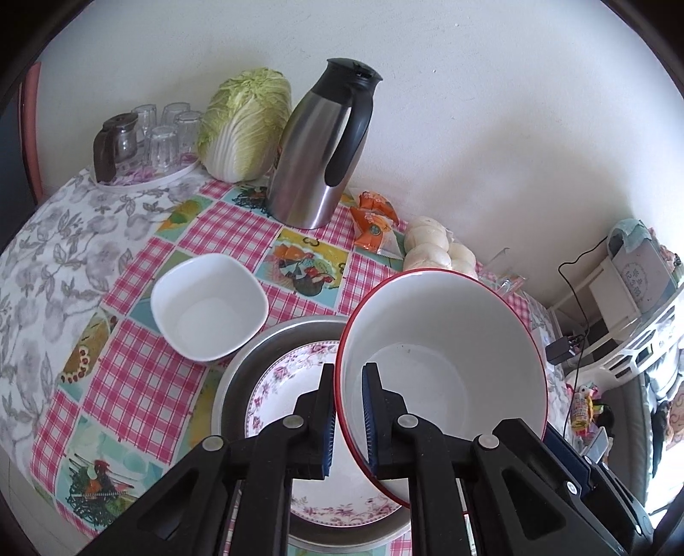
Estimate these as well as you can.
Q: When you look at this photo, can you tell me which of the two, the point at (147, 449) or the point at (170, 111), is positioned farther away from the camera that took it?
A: The point at (170, 111)
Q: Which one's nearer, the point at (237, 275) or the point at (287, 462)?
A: The point at (287, 462)
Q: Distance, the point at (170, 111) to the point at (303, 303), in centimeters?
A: 51.4 cm
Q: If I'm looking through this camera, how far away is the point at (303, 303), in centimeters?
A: 34.2 cm
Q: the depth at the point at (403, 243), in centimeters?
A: 49.9 cm
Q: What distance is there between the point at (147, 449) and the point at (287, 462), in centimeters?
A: 23.3 cm
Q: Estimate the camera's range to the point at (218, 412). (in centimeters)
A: 18.0 cm
